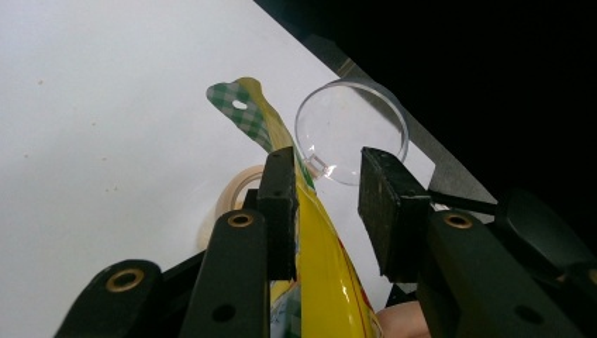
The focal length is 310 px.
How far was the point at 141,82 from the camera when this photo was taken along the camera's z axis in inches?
12.44

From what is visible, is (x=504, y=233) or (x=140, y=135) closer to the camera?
(x=140, y=135)

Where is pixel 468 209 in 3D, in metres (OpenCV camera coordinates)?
(0.743, 0.175, 1.333)

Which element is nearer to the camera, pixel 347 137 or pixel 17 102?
pixel 347 137

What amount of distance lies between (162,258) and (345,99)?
7.87 inches

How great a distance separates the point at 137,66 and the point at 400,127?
0.28 meters

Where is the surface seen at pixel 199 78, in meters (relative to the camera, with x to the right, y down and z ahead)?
(-0.114, -0.105, 0.350)

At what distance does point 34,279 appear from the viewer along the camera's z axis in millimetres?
218

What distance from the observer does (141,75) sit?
31.9 cm

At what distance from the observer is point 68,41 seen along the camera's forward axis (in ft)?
0.98

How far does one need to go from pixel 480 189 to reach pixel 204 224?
152.8 centimetres

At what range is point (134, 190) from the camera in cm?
27.1

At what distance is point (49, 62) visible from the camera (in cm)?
28.3

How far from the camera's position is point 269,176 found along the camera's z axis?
9.0 centimetres

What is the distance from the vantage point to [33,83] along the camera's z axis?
0.884ft

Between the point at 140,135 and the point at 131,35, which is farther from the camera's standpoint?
the point at 131,35

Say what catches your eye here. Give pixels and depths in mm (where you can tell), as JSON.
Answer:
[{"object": "clear dome lid", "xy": [352, 130]}, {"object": "tape roll", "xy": [235, 193], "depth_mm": 215}, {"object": "yellow snack bag", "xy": [320, 282]}]

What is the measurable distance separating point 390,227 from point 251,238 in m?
0.04
